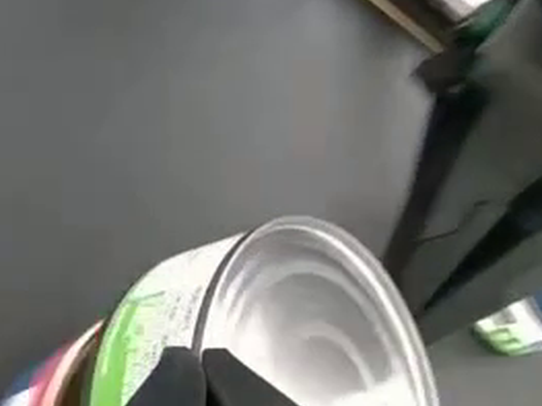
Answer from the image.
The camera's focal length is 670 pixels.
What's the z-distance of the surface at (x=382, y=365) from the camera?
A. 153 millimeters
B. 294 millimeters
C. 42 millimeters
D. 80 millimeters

A. 153 millimeters

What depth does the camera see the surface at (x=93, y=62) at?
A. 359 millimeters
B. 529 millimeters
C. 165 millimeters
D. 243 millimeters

D. 243 millimeters

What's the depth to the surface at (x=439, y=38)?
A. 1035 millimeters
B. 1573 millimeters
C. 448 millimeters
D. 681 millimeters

C. 448 millimeters

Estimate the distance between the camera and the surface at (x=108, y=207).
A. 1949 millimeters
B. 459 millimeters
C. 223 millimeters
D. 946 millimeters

C. 223 millimeters

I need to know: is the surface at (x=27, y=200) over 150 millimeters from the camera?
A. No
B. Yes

B. Yes

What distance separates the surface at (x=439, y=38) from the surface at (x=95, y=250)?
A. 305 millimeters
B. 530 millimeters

A. 305 millimeters

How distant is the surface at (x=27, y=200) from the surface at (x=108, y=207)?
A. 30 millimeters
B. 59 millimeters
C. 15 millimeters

A. 30 millimeters

